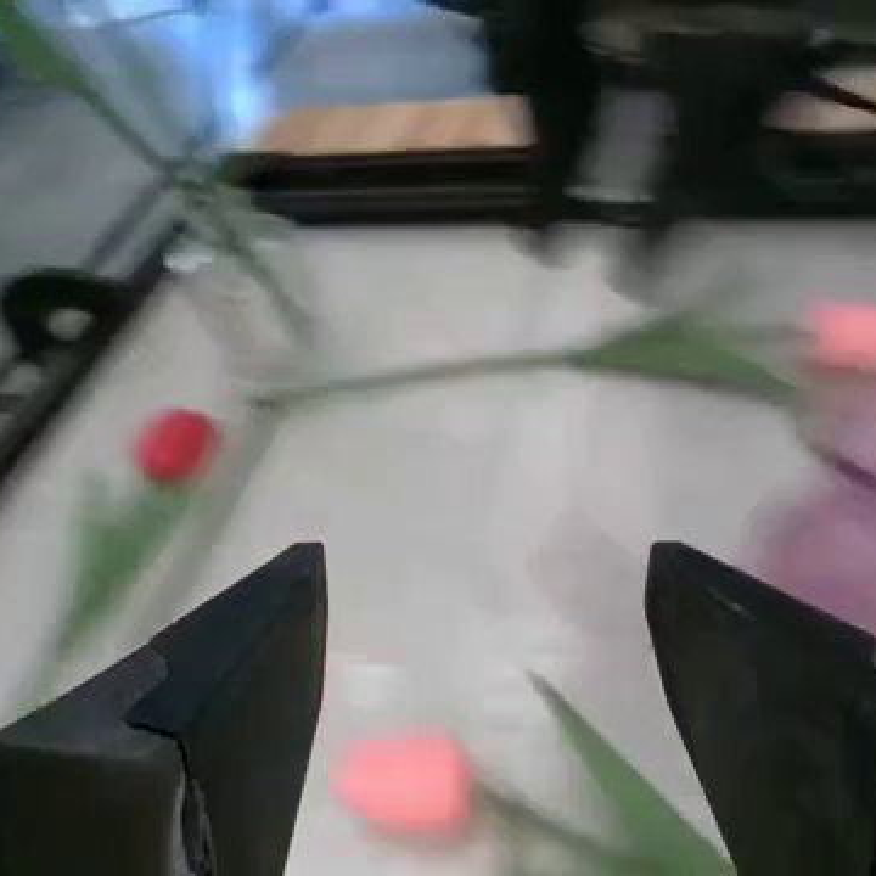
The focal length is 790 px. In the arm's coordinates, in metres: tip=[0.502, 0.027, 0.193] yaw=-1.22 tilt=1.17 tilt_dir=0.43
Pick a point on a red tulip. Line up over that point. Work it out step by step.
Red tulip: pixel (176, 446)
Where the gripper would land: below the image
Gap right in the image ≈ -0.168 m
Gap up in the image ≈ 0.230 m
Image right, in the arm's axes = (cos(yaw), sin(yaw)) = (cos(-1.22), sin(-1.22)) = (0.344, -0.939)
Image up, in the arm's axes = (-sin(yaw), cos(yaw)) = (0.939, 0.344)
Move = gap right × image right + gap up × image up = -0.168 × (0.344, -0.939) + 0.230 × (0.939, 0.344) = (0.158, 0.237) m
Target = tip + move = (0.502, 0.027) + (0.158, 0.237) = (0.660, 0.264) m
Distance to move = √(0.158² + 0.237²) = 0.285 m
Lined up to begin with (within 0.02 m)? 0.285 ≥ 0.02, so no
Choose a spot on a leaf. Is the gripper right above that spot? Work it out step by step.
Leaf: pixel (675, 349)
Where the gripper would land: below the image
Gap right in the image ≈ 0.089 m
Gap up in the image ≈ 0.250 m
Image right, in the arm's axes = (cos(yaw), sin(yaw)) = (cos(-1.22), sin(-1.22)) = (0.344, -0.939)
Image up, in the arm's axes = (-sin(yaw), cos(yaw)) = (0.939, 0.344)
Move = gap right × image right + gap up × image up = 0.089 × (0.344, -0.939) + 0.250 × (0.939, 0.344) = (0.265, 0.002) m
Target = tip + move = (0.502, 0.027) + (0.265, 0.002) = (0.767, 0.029) m
Distance to move = √(0.265² + 0.002²) = 0.265 m
Lined up (within 0.02 m)? 0.265 ≥ 0.02, so no
